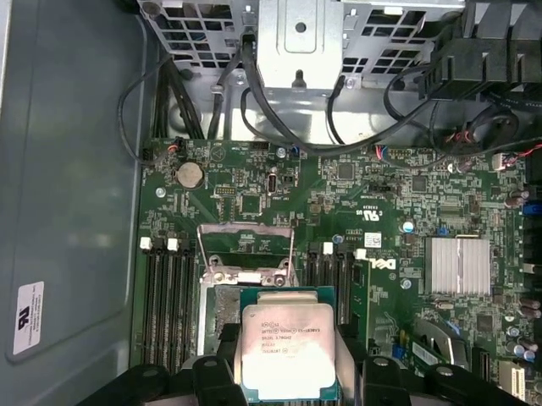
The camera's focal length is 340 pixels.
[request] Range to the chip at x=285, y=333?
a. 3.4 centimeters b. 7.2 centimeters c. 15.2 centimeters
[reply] c.
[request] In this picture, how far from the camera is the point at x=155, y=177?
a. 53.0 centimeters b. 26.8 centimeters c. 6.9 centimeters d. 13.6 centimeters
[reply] b.
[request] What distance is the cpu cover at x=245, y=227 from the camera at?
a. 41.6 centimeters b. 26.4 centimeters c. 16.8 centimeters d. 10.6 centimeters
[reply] b.
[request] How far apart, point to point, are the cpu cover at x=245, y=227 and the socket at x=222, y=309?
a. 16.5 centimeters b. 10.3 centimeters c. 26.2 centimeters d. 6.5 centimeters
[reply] d.
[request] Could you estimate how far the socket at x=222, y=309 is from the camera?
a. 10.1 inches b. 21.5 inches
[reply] a.
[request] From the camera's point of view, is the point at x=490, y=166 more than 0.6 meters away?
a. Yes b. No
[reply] b.
